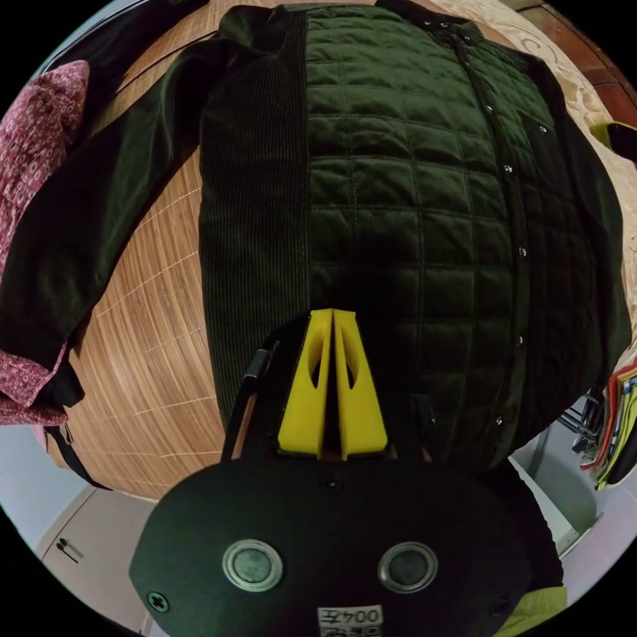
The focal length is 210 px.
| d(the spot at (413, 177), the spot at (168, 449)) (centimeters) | 43.1 |
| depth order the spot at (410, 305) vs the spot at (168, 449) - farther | spot at (168, 449) |
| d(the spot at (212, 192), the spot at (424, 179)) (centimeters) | 18.7 |
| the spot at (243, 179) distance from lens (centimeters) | 15.6 |
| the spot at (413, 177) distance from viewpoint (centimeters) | 15.1 |
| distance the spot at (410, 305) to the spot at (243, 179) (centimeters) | 18.0 |
